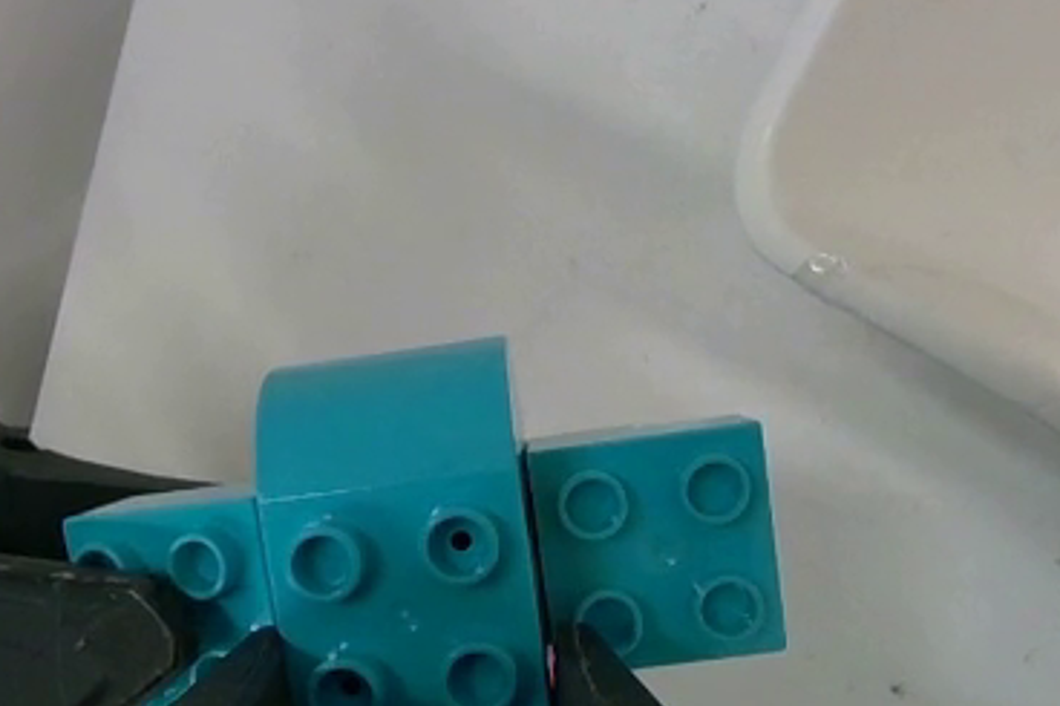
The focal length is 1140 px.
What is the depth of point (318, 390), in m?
0.142
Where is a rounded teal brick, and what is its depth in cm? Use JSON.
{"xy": [393, 583], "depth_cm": 13.6}
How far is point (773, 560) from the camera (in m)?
0.149
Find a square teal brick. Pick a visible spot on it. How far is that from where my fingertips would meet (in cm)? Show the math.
Where the fingertips would meet: at (429, 648), depth ≈ 14.9 cm
Square teal brick: at (663, 540), depth ≈ 14.9 cm
Forward = object depth - fingertip depth = 14.9 - 14.9 = 0.0 cm
Right of the fingertips ≈ 3.1 cm
Down from the fingertips ≈ -1.4 cm
Distance = √(forward² + right² + down²) = √(0.0² + 3.1² + (-1.4)²) = 3.4 cm
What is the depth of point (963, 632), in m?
0.213
